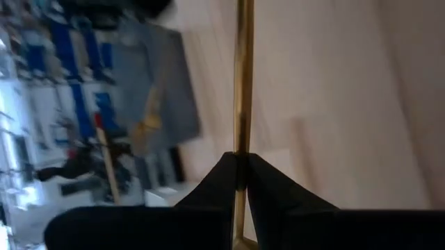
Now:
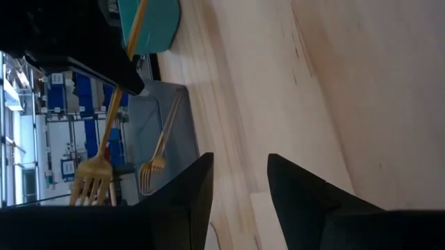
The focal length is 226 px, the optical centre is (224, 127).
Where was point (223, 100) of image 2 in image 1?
[227, 44]
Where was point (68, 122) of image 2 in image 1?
[54, 88]
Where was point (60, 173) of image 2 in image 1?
[51, 140]
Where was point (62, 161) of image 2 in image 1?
[52, 127]
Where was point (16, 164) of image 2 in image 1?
[4, 131]
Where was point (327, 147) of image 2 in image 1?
[373, 91]
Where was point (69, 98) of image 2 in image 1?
[51, 60]
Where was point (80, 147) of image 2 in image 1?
[69, 113]
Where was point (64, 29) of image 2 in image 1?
out of view
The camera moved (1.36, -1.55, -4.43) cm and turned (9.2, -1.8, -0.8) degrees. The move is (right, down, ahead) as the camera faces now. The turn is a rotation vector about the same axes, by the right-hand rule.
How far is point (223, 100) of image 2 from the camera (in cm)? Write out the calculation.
Same point in image 1: (227, 44)
Lens distortion: small
Corrected for the turn = (227, 44) rotated by (-9.2, 1.8, 0.8) degrees = (235, 83)
Parallax in y = 83 - 100 = -17 px
Pixels from centre = 83 - 127 = -44 px
Depth = (focal length · move down - pixels from centre · move ahead) / parallax = (226 · (-1.55) - (-44) · (-4.43)) / (-17) = (-350.3 - 194.92) / (-17) = -545.22 / (-17) = 32.1 cm
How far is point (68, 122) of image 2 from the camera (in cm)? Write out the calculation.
Same point in image 1: (54, 88)
Lens distortion: small
Corrected for the turn = (54, 88) rotated by (-9.2, 1.8, 0.8) degrees = (68, 123)
Parallax in y = 123 - 122 = 1 px, too small to triangulate
Estimated depth ≈ 397.5 cm
